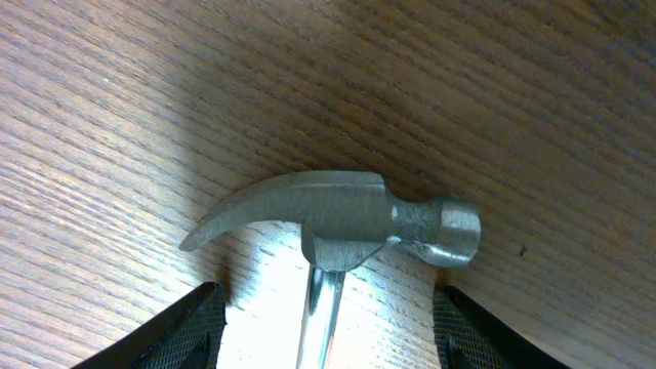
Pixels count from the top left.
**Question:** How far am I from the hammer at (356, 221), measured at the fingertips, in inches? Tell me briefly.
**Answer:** The distance separating the hammer at (356, 221) from the fingertips is 1.4in.

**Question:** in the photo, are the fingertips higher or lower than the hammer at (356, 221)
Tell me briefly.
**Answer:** The fingertips are lower in the photo.

